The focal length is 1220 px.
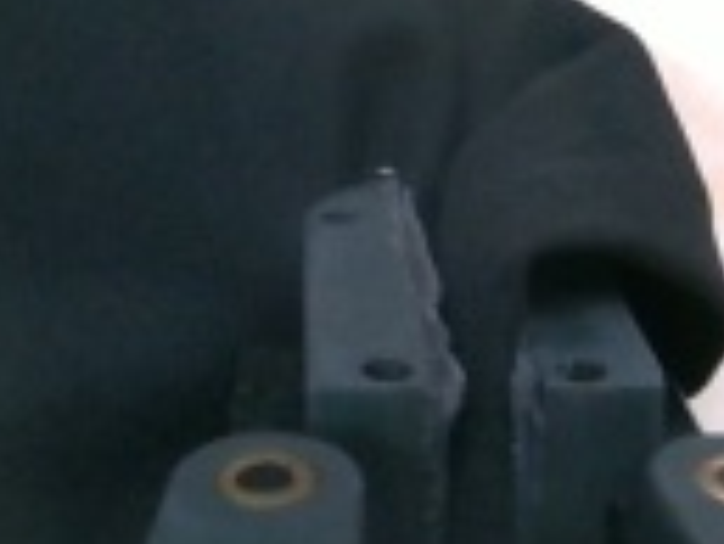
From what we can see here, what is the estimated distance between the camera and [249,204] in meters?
0.129

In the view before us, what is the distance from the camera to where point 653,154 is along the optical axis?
0.338 feet

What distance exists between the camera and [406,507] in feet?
0.259

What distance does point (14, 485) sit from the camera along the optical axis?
109 mm

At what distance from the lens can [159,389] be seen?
119 millimetres

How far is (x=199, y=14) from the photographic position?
0.141 metres

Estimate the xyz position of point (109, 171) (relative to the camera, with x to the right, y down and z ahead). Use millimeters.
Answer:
(-28, -11, 132)

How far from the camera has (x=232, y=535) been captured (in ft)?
0.214

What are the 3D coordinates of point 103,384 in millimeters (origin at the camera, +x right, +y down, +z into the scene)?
(-25, 11, 118)

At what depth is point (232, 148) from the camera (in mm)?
133

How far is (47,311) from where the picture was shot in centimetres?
12.2
